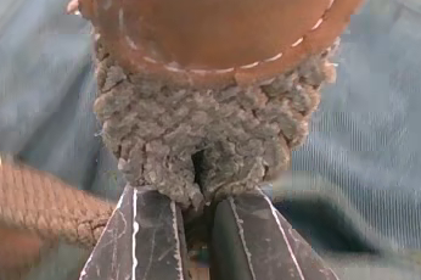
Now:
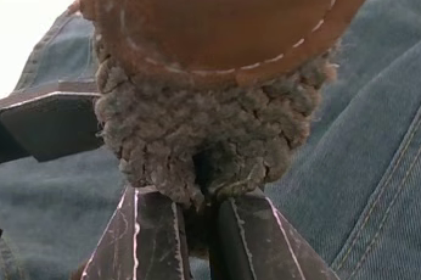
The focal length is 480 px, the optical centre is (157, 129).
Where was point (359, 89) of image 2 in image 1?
out of view
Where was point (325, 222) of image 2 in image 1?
hidden
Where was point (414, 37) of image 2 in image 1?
out of view
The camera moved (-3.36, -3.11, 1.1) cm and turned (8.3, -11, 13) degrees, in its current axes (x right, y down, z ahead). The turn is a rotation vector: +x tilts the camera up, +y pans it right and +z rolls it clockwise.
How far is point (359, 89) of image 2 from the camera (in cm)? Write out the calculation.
Same point in image 1: out of view, so can't triangulate
Depth by eye ≈ 25.6 cm
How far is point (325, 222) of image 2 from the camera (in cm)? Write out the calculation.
Same point in image 1: hidden, so can't triangulate
Depth by eye ≈ 20.9 cm
